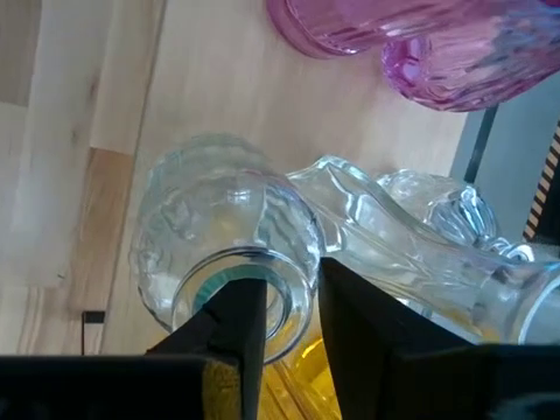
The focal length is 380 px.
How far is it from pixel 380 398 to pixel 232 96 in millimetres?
147

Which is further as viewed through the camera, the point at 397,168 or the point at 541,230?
the point at 541,230

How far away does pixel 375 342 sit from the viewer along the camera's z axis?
0.066m

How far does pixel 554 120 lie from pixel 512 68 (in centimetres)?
218.2

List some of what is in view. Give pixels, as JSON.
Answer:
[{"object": "clear ribbed glass vase", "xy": [212, 252]}, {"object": "clear bottle", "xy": [457, 252]}]

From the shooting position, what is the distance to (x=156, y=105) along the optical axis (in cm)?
16.3

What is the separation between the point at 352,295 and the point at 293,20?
135 mm

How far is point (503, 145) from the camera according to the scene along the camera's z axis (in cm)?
179.7

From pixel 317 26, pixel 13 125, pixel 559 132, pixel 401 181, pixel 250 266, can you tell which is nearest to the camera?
pixel 250 266

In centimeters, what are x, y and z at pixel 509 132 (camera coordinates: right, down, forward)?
(104.2, -35.4, 179.2)

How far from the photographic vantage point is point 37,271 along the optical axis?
0.285 metres

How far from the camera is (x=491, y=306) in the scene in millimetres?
111

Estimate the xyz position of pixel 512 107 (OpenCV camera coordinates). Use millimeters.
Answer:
(1042, -459, 1765)

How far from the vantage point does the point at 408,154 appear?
0.773 ft

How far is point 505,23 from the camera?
0.501ft

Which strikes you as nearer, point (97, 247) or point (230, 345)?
point (230, 345)

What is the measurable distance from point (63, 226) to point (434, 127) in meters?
0.277

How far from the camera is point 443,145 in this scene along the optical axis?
9.72 inches
